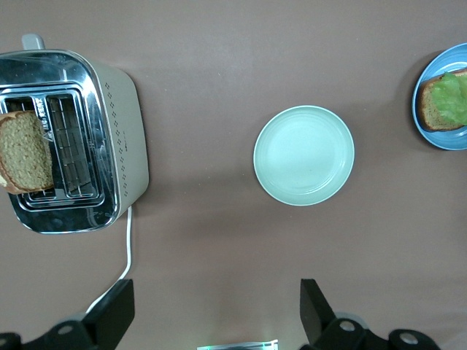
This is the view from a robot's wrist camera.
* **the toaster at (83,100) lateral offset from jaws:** left 18.8 centimeters
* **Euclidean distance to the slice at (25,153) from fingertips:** 34.6 centimeters
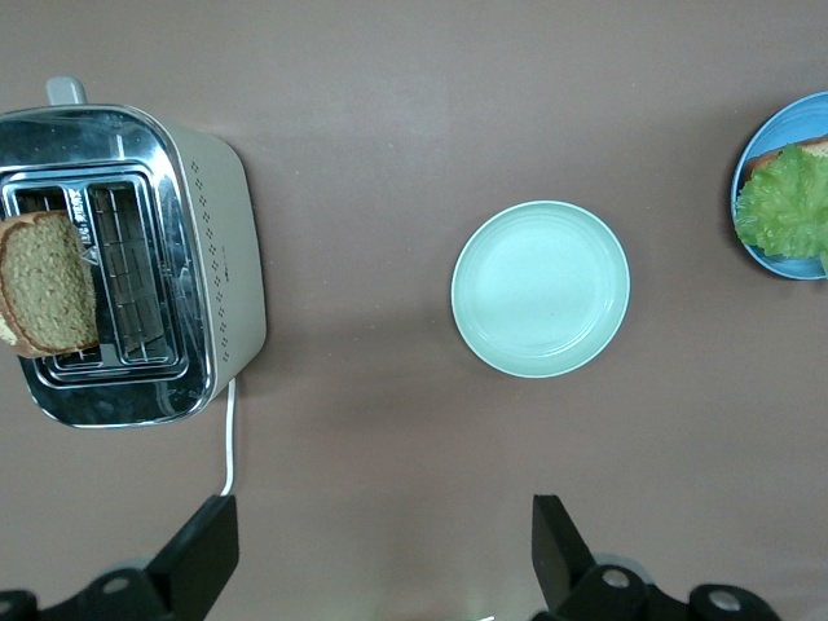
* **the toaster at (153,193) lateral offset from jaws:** left 18.5 centimeters
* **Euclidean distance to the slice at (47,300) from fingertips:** 33.8 centimeters
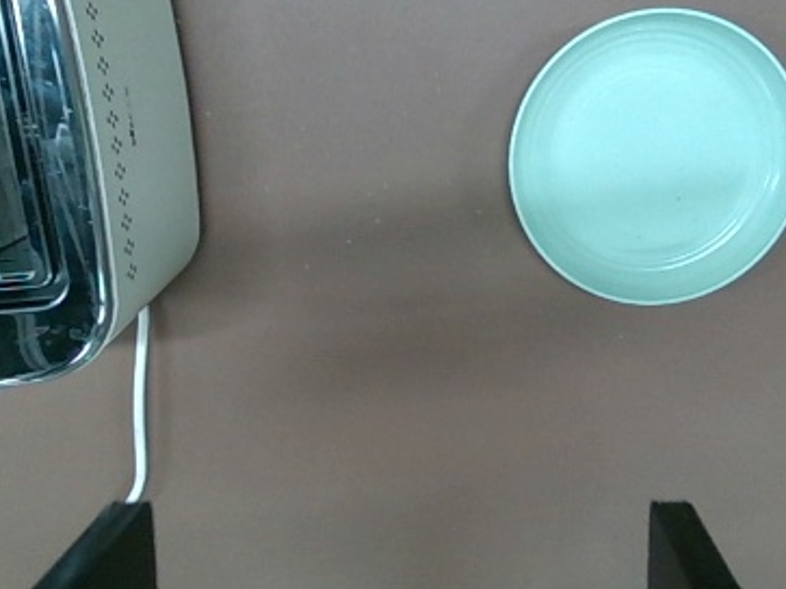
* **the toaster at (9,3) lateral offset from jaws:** left 18.8 centimeters
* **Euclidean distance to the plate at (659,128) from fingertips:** 44.3 centimeters
